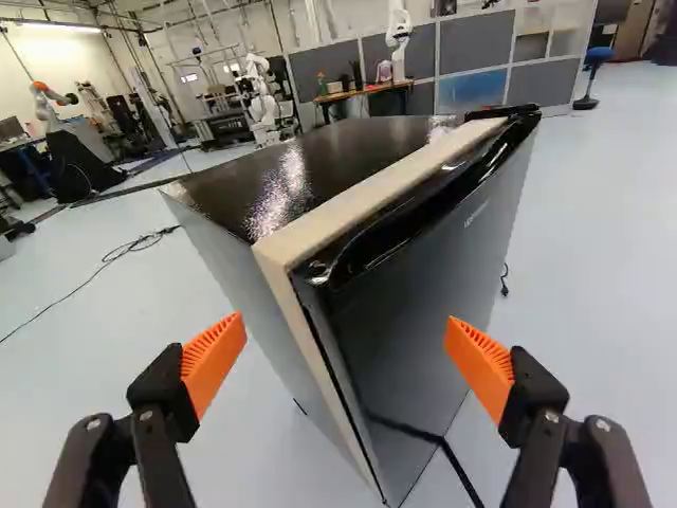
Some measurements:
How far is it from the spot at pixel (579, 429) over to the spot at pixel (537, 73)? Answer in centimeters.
About 440.9cm.
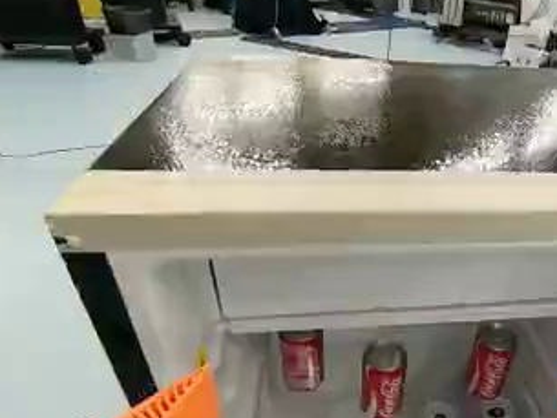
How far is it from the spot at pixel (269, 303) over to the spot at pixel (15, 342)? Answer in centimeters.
About 121.0cm.
